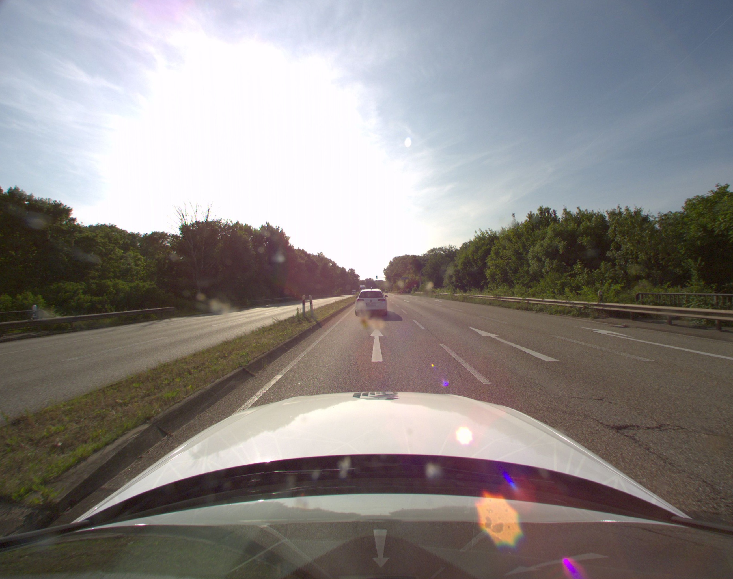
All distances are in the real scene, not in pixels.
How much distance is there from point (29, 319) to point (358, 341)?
19.4 m

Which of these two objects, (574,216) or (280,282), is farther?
(280,282)

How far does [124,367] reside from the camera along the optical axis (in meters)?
5.67

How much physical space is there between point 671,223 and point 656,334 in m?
9.35

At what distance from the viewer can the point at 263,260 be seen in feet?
162

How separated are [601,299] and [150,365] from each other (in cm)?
1596

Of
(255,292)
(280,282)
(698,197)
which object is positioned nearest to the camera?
(698,197)

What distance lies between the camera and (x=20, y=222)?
18.9 m

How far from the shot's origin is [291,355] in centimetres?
634

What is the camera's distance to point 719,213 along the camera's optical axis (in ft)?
35.9

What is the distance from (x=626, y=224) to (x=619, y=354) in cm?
1438

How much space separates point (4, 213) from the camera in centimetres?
1972

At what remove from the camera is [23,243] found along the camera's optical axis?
18.9 meters

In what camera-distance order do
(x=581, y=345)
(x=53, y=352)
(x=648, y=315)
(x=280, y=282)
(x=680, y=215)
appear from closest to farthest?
1. (x=581, y=345)
2. (x=53, y=352)
3. (x=648, y=315)
4. (x=680, y=215)
5. (x=280, y=282)

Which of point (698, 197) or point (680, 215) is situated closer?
point (698, 197)

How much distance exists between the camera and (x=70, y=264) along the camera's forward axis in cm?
2068

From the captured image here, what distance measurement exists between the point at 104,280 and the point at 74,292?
4679 mm

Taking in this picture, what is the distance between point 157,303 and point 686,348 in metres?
30.0

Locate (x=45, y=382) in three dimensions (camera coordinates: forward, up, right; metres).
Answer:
(4.79, -1.64, -5.70)

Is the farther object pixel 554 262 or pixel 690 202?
pixel 554 262

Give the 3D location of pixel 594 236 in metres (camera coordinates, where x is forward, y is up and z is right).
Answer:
(17.74, 3.30, 14.44)

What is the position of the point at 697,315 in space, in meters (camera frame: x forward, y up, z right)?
(8.38, -0.83, 9.96)

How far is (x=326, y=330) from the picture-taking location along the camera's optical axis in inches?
393
